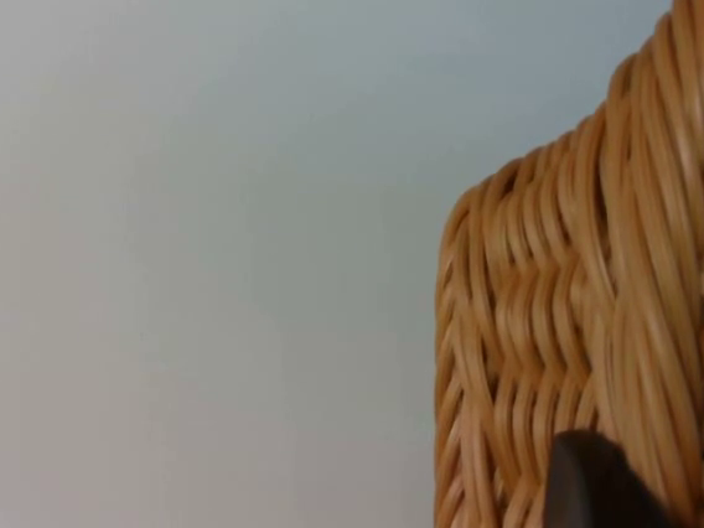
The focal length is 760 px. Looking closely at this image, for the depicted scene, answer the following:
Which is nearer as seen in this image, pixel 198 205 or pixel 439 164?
pixel 198 205

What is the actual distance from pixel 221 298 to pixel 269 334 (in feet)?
0.08

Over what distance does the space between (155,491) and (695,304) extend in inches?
8.88

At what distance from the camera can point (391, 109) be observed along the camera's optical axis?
0.37 meters

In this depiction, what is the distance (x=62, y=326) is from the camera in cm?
27.1

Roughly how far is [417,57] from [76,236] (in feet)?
0.63

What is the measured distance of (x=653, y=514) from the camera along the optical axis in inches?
3.52

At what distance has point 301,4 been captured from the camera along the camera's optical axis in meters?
0.35

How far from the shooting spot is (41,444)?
26.1cm

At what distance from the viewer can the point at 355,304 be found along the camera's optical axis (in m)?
0.33

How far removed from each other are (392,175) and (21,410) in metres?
0.19

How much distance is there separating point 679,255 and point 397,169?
0.27 metres

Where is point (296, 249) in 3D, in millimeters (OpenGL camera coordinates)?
(-24, 6, -324)

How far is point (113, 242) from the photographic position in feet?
0.94

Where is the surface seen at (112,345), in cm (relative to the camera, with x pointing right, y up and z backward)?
(-8.7, -2.9, -27.8)

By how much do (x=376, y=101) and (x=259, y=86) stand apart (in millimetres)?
60

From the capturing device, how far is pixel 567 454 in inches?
4.30

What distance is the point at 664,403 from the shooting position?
0.322 feet

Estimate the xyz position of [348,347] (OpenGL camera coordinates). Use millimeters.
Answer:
(-1, -36, -327)

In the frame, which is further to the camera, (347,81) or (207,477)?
(347,81)

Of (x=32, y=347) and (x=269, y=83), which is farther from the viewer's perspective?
(x=269, y=83)
